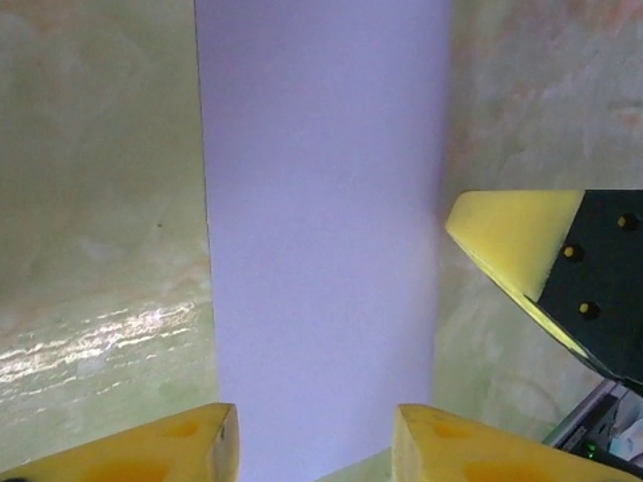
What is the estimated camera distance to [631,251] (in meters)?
0.153

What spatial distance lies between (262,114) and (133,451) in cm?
9.5

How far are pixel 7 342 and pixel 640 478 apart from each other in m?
0.445

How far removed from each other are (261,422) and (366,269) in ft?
0.210

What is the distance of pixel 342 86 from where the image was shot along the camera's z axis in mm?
161

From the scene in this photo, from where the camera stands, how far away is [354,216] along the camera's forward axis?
17.9 cm

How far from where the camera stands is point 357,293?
19.0 cm

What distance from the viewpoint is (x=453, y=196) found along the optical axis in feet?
0.732

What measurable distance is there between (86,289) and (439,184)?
0.466 feet

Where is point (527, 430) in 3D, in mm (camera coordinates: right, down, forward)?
(140, 130, 362)

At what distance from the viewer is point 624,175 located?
0.390 metres

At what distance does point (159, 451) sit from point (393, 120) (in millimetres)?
139

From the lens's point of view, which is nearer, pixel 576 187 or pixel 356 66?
pixel 356 66

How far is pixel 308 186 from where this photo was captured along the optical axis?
0.526ft

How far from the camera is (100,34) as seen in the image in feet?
0.352

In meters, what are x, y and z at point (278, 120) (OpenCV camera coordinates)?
(-0.012, -0.034, 0.146)

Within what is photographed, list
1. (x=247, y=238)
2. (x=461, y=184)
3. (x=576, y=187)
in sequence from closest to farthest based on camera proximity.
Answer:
(x=247, y=238) < (x=461, y=184) < (x=576, y=187)

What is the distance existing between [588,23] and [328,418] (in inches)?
9.74

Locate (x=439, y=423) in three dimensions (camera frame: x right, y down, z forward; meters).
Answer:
(0.018, 0.028, 0.082)

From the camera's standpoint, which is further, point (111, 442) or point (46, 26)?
point (46, 26)

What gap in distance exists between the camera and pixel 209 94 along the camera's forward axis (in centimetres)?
12.9

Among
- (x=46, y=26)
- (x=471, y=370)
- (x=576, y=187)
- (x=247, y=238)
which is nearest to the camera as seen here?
(x=46, y=26)

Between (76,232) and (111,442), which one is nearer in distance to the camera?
(111,442)
